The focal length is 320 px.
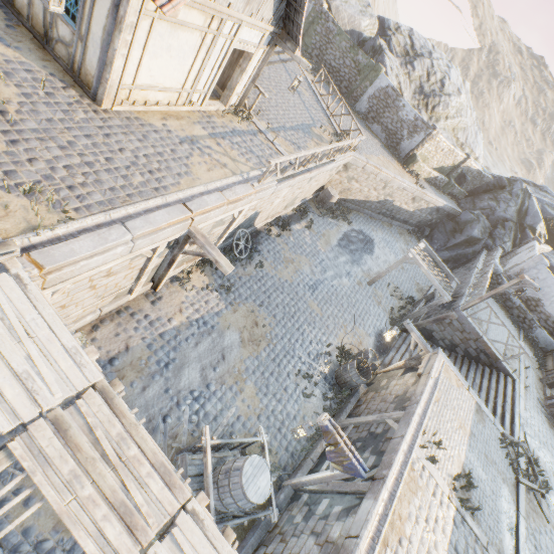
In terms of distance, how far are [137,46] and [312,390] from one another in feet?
36.6

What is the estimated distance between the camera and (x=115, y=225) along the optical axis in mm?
6449

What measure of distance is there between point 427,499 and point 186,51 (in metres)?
12.8

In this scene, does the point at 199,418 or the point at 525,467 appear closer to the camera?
the point at 199,418

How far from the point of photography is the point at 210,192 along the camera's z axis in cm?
895

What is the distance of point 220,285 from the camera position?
11.8 m

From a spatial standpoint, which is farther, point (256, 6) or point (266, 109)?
point (266, 109)

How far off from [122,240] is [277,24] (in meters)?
8.82

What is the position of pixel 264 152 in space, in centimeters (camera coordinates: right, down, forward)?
(-43, -471, 1224)

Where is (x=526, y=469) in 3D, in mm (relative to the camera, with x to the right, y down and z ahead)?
(8531, 6566, 10629)

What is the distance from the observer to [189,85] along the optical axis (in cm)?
988

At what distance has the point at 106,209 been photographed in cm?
671

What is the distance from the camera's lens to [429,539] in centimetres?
680

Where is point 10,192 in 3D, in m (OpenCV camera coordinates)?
(-4.56, -1.44, 5.69)

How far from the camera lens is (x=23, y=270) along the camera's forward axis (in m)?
4.92

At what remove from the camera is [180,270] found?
11.0m

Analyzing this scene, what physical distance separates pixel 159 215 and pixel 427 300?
16818mm

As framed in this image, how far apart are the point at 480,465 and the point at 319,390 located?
5.30 m

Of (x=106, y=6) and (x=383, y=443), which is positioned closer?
(x=106, y=6)

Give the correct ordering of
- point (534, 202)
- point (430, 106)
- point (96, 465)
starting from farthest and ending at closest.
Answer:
point (430, 106)
point (534, 202)
point (96, 465)

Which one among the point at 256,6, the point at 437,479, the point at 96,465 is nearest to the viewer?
the point at 96,465

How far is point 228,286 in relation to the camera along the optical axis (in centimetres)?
1198

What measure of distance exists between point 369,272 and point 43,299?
1675cm
